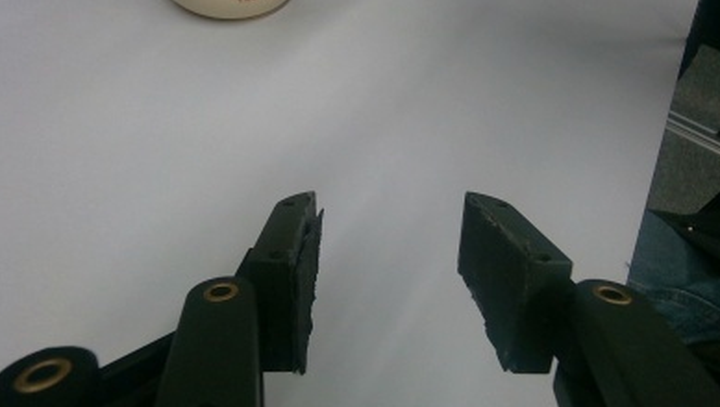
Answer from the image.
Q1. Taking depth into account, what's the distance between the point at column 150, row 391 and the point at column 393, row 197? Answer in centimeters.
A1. 17.6

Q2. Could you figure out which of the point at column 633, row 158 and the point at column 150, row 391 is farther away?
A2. point at column 633, row 158

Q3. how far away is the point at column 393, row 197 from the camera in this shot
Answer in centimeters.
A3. 22.8

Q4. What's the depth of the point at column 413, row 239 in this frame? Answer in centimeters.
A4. 21.7

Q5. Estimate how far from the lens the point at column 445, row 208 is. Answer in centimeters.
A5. 22.8

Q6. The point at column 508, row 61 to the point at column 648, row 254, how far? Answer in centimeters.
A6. 20.6

